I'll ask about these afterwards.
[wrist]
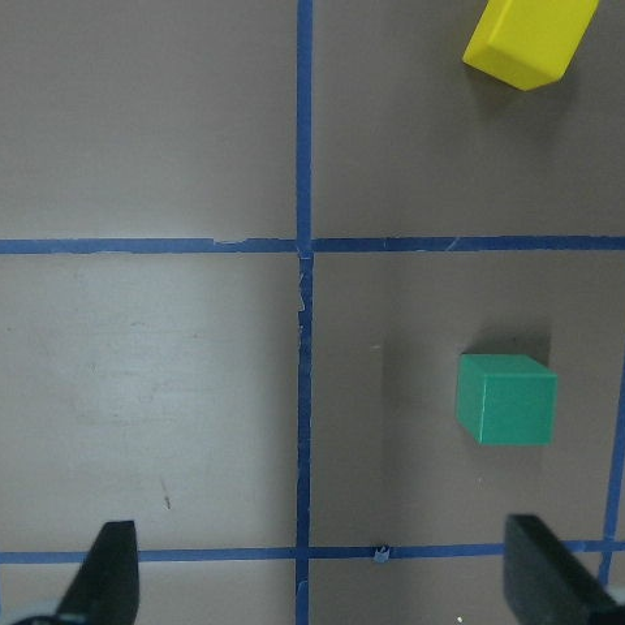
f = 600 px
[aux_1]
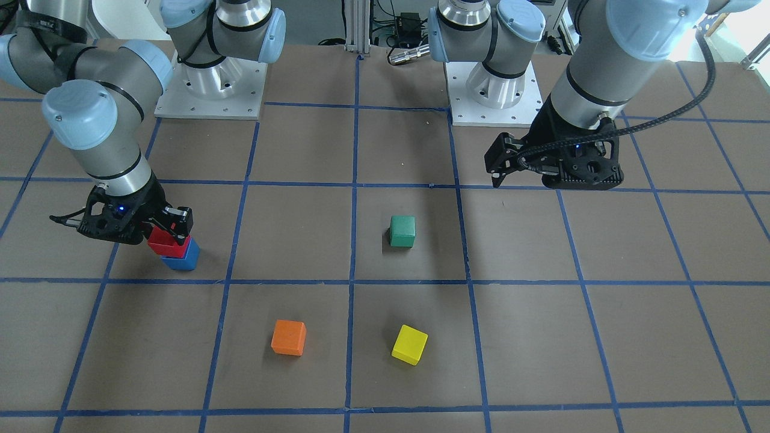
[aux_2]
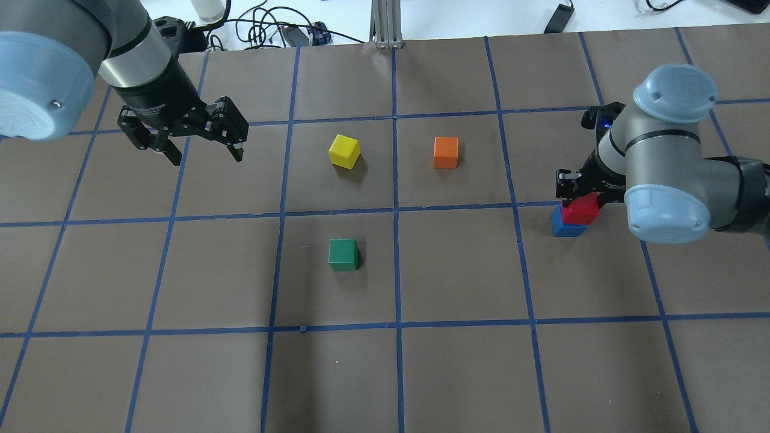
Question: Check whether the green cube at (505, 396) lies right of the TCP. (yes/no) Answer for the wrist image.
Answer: yes

